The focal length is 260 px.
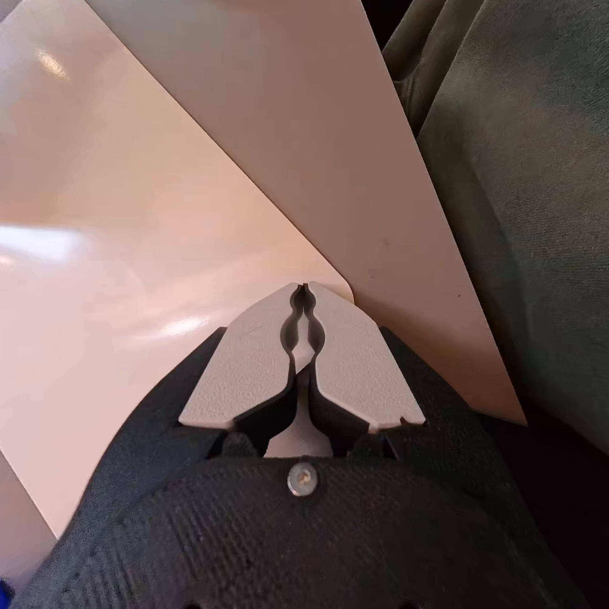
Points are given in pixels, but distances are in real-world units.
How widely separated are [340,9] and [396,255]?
6.21 inches

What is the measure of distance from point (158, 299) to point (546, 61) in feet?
0.690

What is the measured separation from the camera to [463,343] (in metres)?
0.139

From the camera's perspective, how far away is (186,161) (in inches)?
6.36

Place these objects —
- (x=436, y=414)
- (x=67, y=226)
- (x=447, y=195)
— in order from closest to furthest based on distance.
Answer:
(x=436, y=414) < (x=447, y=195) < (x=67, y=226)

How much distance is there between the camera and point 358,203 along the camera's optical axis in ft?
0.490

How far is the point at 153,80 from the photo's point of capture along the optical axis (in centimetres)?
16.7

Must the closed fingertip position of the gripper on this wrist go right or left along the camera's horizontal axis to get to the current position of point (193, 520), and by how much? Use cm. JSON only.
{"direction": "left", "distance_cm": 1.9}

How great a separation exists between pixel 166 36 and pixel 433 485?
0.269 metres

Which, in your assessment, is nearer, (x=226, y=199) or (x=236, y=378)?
(x=236, y=378)

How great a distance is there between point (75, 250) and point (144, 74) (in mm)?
124

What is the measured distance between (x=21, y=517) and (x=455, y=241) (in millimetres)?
312

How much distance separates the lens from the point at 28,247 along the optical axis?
16.9cm

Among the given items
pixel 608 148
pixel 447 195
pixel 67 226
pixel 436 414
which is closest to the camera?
pixel 436 414

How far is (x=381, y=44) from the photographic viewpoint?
0.748ft

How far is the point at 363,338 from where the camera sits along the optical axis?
0.091 meters

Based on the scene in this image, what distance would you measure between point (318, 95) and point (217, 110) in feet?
0.210

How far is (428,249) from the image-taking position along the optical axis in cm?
14.4

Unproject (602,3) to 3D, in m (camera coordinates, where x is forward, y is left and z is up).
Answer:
(0.082, -0.096, 0.097)

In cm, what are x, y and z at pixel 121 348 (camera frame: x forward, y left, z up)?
(15.8, 11.3, -2.7)

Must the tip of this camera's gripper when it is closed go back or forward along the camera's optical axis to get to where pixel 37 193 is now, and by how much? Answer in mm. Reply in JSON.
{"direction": "forward", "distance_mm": 27}

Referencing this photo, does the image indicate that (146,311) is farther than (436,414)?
Yes

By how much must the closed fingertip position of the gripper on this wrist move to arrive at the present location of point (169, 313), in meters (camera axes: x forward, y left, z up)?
(0.012, 0.083, -0.014)

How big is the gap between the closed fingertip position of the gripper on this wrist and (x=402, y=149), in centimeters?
9.9

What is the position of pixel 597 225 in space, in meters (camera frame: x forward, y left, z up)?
(0.092, -0.105, 0.028)

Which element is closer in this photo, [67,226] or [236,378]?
[236,378]

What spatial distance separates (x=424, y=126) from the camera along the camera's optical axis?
14.9 cm
